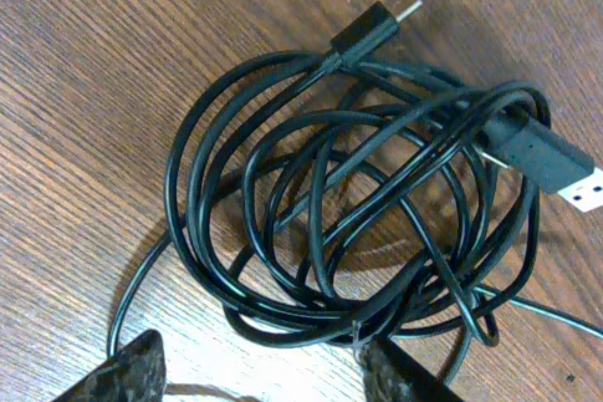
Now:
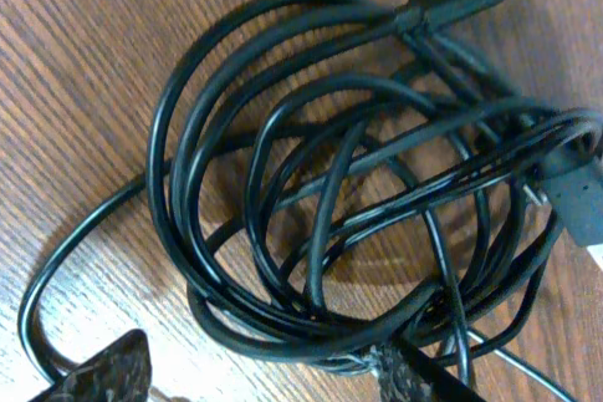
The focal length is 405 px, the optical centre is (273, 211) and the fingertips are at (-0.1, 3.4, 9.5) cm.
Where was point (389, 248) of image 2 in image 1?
[387, 235]
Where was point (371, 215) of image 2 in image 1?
[357, 214]
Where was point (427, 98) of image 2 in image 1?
[370, 113]
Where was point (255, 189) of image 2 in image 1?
[252, 220]
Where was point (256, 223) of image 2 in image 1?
[261, 245]
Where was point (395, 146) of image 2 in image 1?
[359, 154]
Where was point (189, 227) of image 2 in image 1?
[213, 260]
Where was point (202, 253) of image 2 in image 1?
[224, 277]
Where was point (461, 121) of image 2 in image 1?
[405, 121]
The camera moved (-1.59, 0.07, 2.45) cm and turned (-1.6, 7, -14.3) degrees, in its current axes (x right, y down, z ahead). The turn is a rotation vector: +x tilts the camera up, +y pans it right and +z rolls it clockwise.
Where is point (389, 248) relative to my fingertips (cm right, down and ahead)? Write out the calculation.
In image 1: (387, 235)
Lens distortion: small
Without the rotation = (387, 235) rotated by (1.6, -7, 14.3) degrees = (328, 244)
Parallax in x = 328 - 389 = -61 px
Pixels from centre = 328 - 273 = 55 px
Depth = (focal length * move right - pixels from centre * move ahead) / parallax = (405 * (-1.59) - 55 * 2.45) / (-61) = (-643.95 - 134.75) / (-61) = -778.7 / (-61) = 12.8 cm
Right of the camera = (x - centre x) * depth / focal length = (389 - 273) * 12.8 / 405 = 3.7 cm
Down from the camera = (y - centre y) * depth / focal length = (248 - 211) * 12.8 / 405 = 1.2 cm
Offset = (right, down, depth) - fingertips = (3.7, 1.2, 12.8) - (-0.1, 3.4, 9.5) = (3.8, -2.2, 3.3) cm
Between the fingers? no
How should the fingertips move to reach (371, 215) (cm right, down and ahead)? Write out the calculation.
In image 1: (357, 214)
Lens distortion: small
Without the rotation = (357, 214) rotated by (1.6, -7, 14.3) degrees = (305, 217)
Parallax in x = 305 - 371 = -66 px
Pixels from centre = 305 - 273 = 32 px
Depth = (focal length * move right - pixels from centre * move ahead) / parallax = (405 * (-1.59) - 32 * 2.45) / (-66) = (-643.95 - 78.4) / (-66) = -722.35 / (-66) = 10.9 cm
Right of the camera = (x - centre x) * depth / focal length = (371 - 273) * 10.9 / 405 = 2.6 cm
Down from the camera = (y - centre y) * depth / focal length = (215 - 211) * 10.9 / 405 = 0.1 cm
Offset = (right, down, depth) - fingertips = (2.6, 0.1, 10.9) - (-0.1, 3.4, 9.5) = (2.7, -3.3, 1.4) cm
Between the fingers? no
